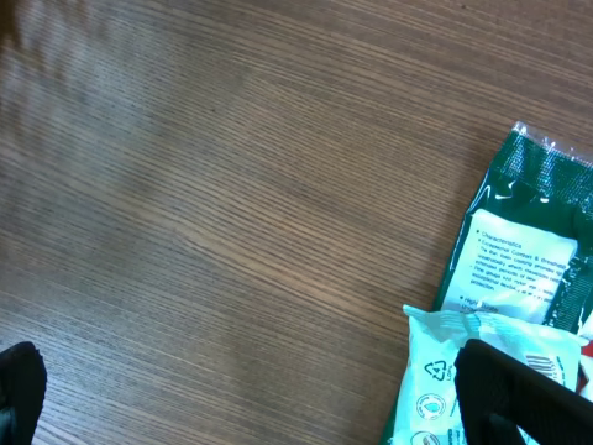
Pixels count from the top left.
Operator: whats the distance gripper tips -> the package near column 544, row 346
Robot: 0.169m
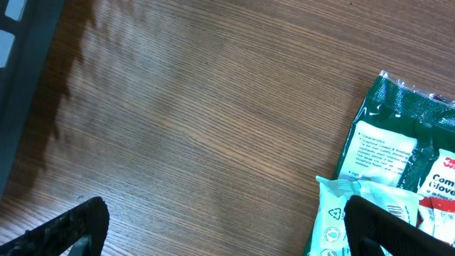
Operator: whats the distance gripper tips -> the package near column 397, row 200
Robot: 0.165m
